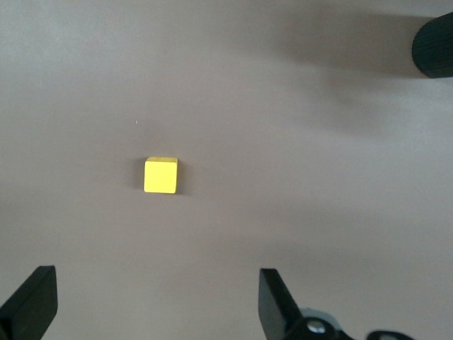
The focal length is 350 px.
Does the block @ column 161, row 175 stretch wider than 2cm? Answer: Yes
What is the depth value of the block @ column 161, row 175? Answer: Roughly 21.2in from the viewpoint.
